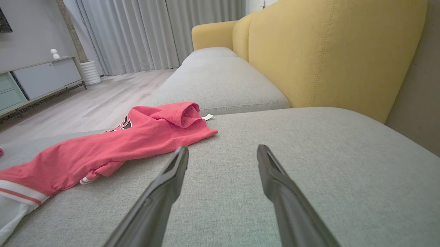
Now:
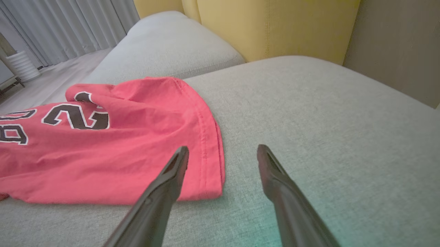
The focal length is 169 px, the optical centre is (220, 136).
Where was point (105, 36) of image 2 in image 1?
[160, 59]
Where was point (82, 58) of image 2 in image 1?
[137, 74]
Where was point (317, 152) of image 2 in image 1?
[363, 202]
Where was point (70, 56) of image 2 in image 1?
[128, 71]
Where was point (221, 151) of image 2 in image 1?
hidden
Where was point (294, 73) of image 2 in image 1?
[341, 127]
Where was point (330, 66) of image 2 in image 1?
[375, 125]
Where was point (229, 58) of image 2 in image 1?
[276, 99]
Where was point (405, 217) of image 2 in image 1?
out of view
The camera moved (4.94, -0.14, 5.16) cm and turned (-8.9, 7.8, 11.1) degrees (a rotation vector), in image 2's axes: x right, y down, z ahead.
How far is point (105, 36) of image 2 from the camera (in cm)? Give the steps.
In image 1: (160, 59)
Lens distortion: small
Without the rotation = (160, 59) rotated by (8.9, -7.8, -11.1) degrees = (107, 36)
Shift in x = 107 - 105 = 2 px, too small to triangulate
Estimated depth ≈ 282.3 cm
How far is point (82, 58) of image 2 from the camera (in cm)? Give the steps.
In image 1: (137, 74)
Lens distortion: small
Without the rotation = (137, 74) rotated by (8.9, -7.8, -11.1) degrees = (84, 58)
Shift in x = 84 - 82 = 2 px, too small to triangulate
Estimated depth ≈ 269.3 cm
